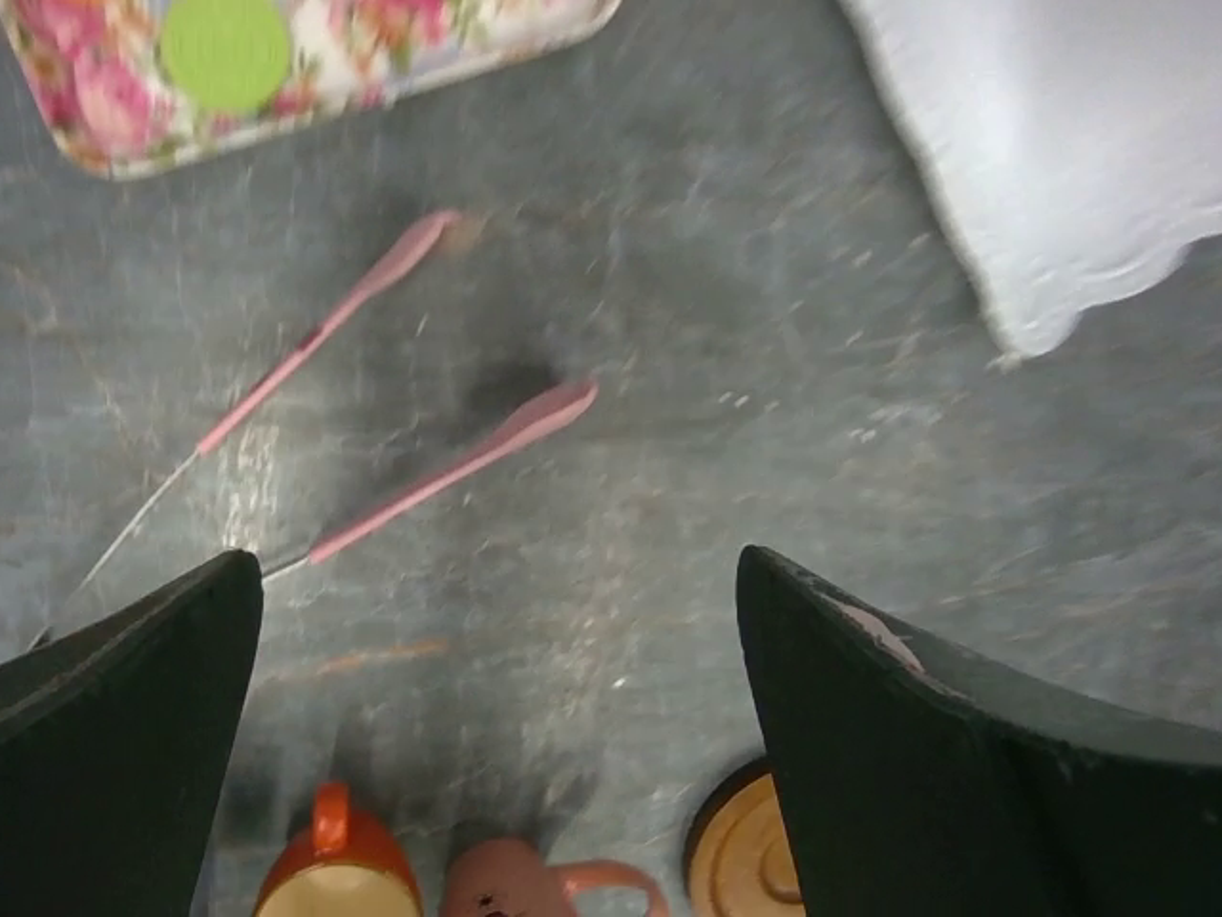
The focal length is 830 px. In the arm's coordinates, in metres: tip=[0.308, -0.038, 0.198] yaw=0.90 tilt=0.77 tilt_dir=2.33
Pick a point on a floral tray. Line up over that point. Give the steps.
Floral tray: at (377, 48)
Going straight down, the gripper lands at: (439, 450)
Gap right in the image ≈ -0.021 m
Gap up in the image ≈ 0.149 m
Image right, in the arm's axes = (cos(yaw), sin(yaw)) = (cos(0.90), sin(0.90)) = (0.622, 0.783)
Image up, in the arm's axes = (-sin(yaw), cos(yaw)) = (-0.783, 0.622)
Move = gap right × image right + gap up × image up = -0.021 × (0.622, 0.783) + 0.149 × (-0.783, 0.622) = (-0.130, 0.076) m
New position = tip + move = (0.308, -0.038) + (-0.130, 0.076) = (0.178, 0.038) m
Distance to move = √((-0.130)² + 0.076²) = 0.151 m
Lined up before the move (within 0.02 m)? 0.151 ≥ 0.02, so no
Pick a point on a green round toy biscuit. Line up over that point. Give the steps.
Green round toy biscuit: at (226, 37)
Going straight down, the gripper lands at: (439, 450)
Gap right in the image ≈ -0.073 m
Gap up in the image ≈ 0.149 m
Image right, in the arm's axes = (cos(yaw), sin(yaw)) = (cos(0.90), sin(0.90)) = (0.622, 0.783)
Image up, in the arm's axes = (-sin(yaw), cos(yaw)) = (-0.783, 0.622)
Move = gap right × image right + gap up × image up = -0.073 × (0.622, 0.783) + 0.149 × (-0.783, 0.622) = (-0.162, 0.036) m
New position = tip + move = (0.308, -0.038) + (-0.162, 0.036) = (0.146, -0.002) m
Distance to move = √((-0.162)² + 0.036²) = 0.166 m
Lined up before the move (within 0.02 m)? 0.166 ≥ 0.02, so no
